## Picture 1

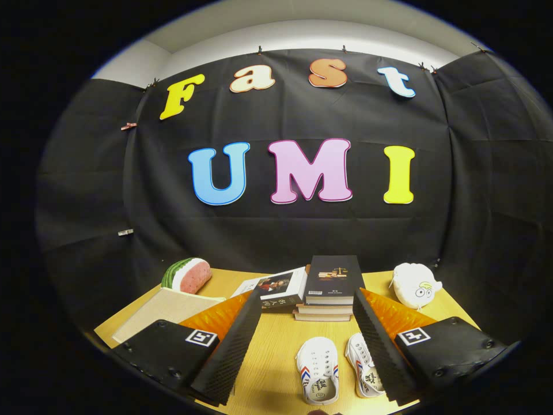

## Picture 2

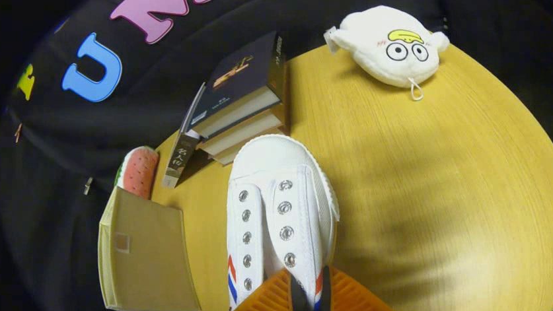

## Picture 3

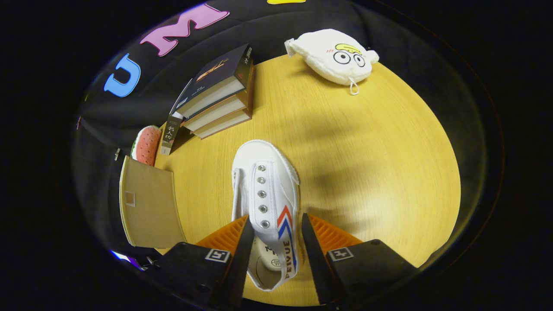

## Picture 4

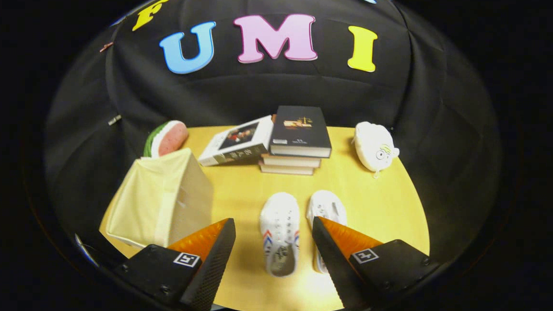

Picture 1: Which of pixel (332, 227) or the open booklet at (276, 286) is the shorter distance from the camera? The open booklet at (276, 286), it seems.
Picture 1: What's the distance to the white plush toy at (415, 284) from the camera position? Around 40.5 cm.
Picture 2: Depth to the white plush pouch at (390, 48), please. Roughly 24.3 cm.
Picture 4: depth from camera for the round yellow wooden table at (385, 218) It's 32.1 cm away.
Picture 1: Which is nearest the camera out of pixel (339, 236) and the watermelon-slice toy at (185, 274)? Should be the watermelon-slice toy at (185, 274).
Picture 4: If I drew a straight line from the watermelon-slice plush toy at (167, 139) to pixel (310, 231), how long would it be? The distance is about 63.6 cm.
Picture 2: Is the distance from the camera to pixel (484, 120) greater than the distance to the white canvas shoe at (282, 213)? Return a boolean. true
